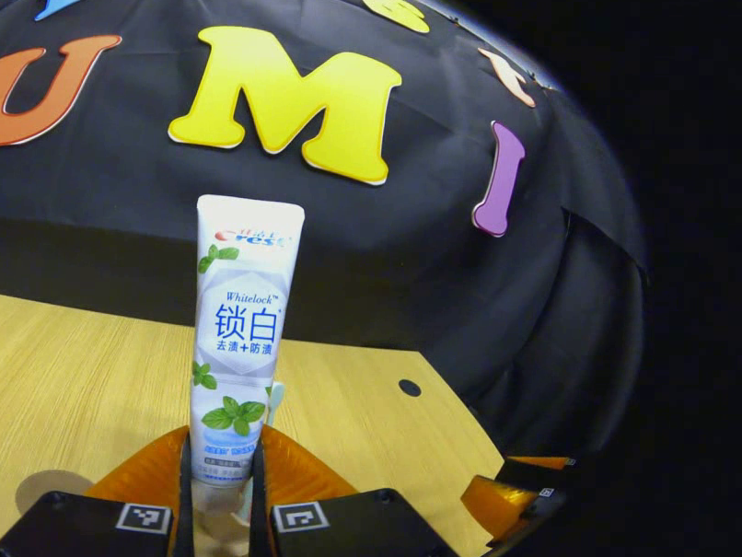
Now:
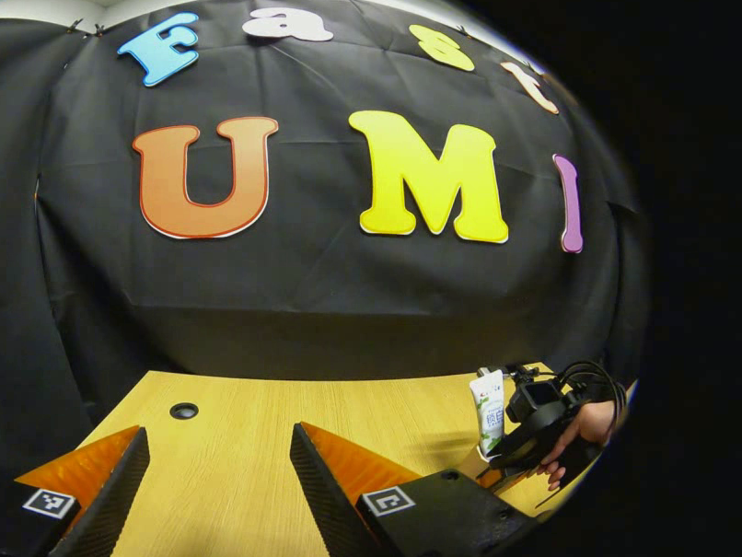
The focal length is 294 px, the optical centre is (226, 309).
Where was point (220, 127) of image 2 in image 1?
[65, 46]
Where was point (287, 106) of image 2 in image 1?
[143, 24]
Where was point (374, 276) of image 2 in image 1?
[171, 193]
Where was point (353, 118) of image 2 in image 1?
[205, 31]
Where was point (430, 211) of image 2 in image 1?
[269, 127]
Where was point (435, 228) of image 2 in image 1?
[272, 147]
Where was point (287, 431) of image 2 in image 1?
[34, 365]
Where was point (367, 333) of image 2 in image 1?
[157, 262]
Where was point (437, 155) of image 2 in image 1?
[303, 72]
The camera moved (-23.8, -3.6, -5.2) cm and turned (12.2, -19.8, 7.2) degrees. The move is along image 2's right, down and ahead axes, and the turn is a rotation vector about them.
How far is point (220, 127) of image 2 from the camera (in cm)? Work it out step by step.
In image 1: (65, 46)
Lens distortion: too large to triangulate
Estimated depth ~ 50.6 cm
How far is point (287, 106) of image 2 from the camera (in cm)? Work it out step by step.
In image 1: (143, 24)
Lens distortion: too large to triangulate
Estimated depth ~ 46.9 cm
